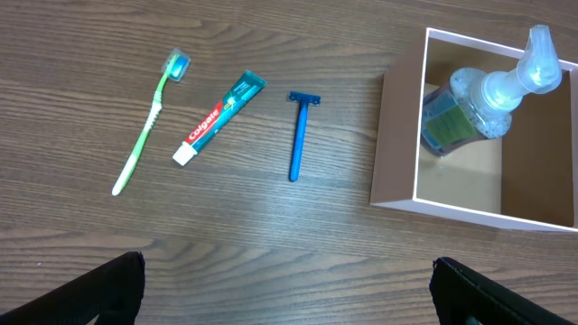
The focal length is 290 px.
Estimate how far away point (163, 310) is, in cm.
31.7
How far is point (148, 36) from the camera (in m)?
0.372
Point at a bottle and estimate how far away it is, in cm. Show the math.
Location: (466, 116)
Opposite edges: (475, 68), (509, 129)
Apparent size = sqrt((509 - 475)**2 + (129 - 68)**2) = 70 px
Real size ~ 7.2 cm
Depth = focal length * real size / apparent size = 290 * 7.2 / 70 = 29.8 cm
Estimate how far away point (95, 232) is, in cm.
32.2
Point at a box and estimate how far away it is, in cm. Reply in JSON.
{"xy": [500, 185], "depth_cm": 39.8}
